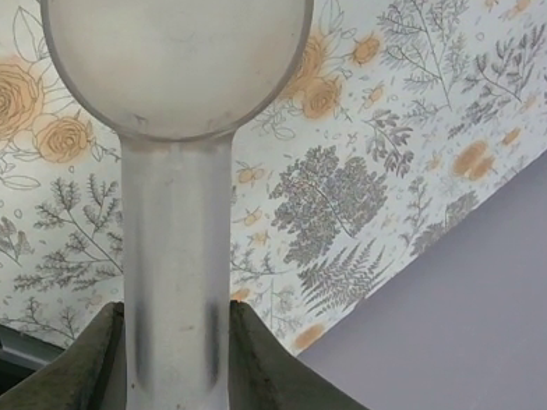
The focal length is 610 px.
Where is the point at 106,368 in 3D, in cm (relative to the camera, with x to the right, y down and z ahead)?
(-2.8, 2.8, 9.8)

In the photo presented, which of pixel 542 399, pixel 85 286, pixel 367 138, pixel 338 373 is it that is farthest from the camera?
pixel 338 373

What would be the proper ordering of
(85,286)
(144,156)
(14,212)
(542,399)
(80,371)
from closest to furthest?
(80,371), (144,156), (14,212), (85,286), (542,399)

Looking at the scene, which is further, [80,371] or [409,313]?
[409,313]

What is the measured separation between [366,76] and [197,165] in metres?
0.31

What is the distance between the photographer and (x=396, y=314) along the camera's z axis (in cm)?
68.7

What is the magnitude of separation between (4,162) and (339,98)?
0.726ft

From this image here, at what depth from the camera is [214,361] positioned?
0.13m

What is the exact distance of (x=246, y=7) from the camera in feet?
0.35

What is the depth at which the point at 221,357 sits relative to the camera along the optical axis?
0.442 ft

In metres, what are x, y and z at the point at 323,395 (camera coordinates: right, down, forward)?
(0.007, 0.027, 0.087)

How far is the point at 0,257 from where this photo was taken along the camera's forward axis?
1.034ft

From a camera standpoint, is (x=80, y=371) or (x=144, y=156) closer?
(x=80, y=371)

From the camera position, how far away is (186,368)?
12.9 cm

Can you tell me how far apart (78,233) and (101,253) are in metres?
0.03

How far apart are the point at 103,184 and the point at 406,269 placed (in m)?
0.45

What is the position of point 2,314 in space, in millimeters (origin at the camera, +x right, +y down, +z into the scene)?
(-165, 66, 344)

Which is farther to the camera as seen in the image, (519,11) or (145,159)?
(519,11)

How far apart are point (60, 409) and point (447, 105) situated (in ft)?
1.52

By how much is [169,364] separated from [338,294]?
0.51m

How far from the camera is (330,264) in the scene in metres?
0.57

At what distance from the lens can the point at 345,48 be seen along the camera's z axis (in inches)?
14.90

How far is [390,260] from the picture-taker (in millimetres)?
641
